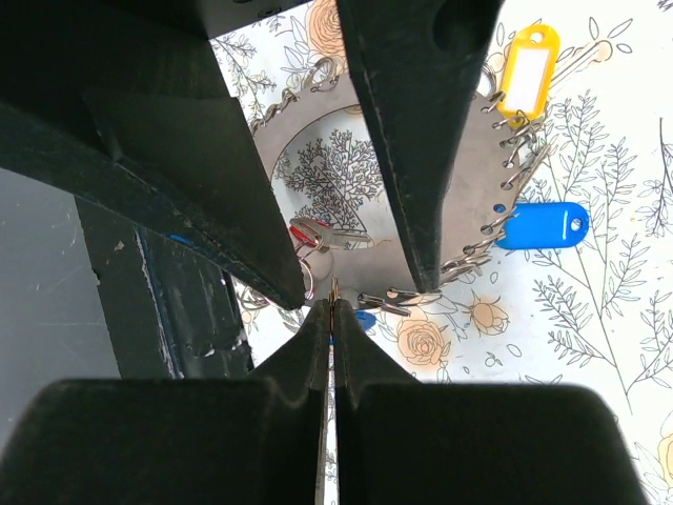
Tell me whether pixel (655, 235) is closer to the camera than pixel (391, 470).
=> No.
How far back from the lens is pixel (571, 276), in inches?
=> 8.0
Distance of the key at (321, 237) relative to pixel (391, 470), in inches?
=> 6.1
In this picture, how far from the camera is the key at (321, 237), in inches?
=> 7.2
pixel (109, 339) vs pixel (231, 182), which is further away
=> pixel (109, 339)
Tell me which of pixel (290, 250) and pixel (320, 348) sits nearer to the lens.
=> pixel (320, 348)
